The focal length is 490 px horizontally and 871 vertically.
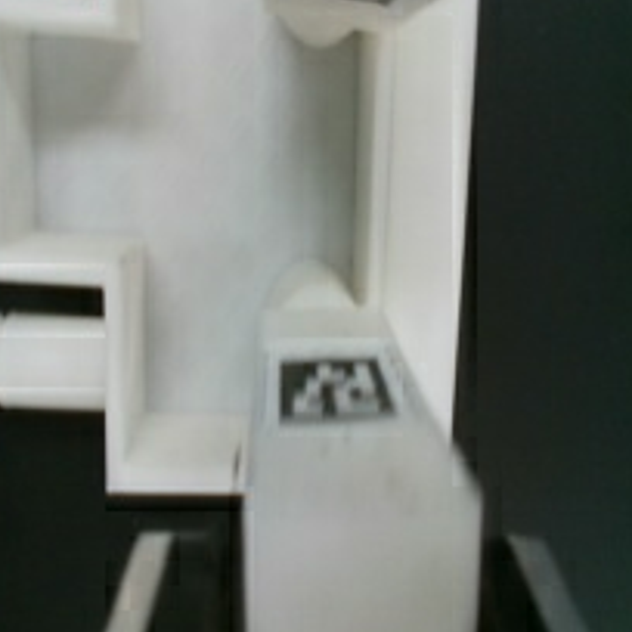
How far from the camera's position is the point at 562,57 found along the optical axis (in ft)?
0.503

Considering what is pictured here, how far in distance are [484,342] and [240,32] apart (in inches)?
3.76

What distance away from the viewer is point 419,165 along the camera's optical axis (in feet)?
0.410

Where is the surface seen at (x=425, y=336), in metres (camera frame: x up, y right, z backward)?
(-0.003, 0.029, -0.131)

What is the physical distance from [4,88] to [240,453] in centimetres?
8.3

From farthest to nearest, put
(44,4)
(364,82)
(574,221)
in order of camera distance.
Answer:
1. (574,221)
2. (364,82)
3. (44,4)

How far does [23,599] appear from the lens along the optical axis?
15.8 cm

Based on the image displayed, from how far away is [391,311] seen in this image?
13.0 centimetres

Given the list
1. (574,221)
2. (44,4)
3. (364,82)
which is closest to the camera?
(44,4)

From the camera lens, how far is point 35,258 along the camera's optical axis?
4.83 inches

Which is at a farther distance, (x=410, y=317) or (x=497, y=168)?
(x=497, y=168)

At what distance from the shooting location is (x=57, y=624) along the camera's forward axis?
16.0 centimetres

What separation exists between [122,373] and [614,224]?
155 millimetres

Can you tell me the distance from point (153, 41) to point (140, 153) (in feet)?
0.061

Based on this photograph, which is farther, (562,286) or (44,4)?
(562,286)

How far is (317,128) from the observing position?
149 millimetres

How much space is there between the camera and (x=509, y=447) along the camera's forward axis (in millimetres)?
168

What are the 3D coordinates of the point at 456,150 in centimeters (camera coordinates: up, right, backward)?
(2.4, 3.6, -12.4)

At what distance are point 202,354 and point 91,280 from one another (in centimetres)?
3.9

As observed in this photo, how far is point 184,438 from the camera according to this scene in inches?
5.67

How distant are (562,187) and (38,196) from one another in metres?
0.161

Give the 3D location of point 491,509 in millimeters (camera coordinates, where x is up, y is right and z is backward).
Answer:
(-38, 60, -170)
